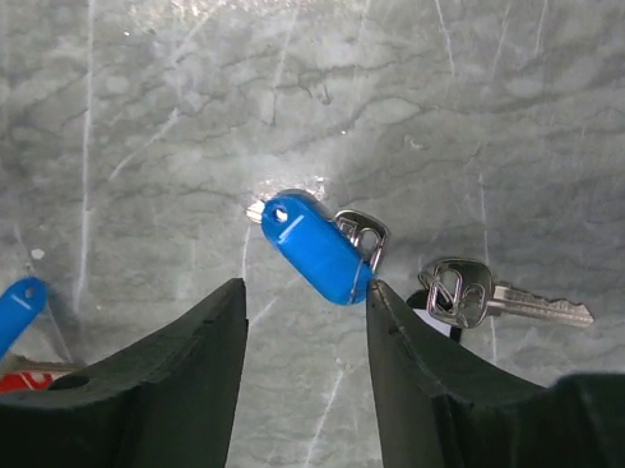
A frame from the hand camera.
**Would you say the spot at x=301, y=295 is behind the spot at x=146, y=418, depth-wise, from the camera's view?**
Yes.

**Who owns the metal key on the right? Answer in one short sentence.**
The photo can't tell me who owns the key.

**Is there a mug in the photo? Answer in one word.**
No

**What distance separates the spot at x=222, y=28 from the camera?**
Around 16.7cm.

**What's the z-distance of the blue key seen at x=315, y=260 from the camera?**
Around 18.1cm.

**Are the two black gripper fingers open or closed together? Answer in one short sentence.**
The gripper fingers are open, with a gap between them.

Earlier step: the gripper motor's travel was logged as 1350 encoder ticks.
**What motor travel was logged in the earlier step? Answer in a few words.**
1350 encoder ticks

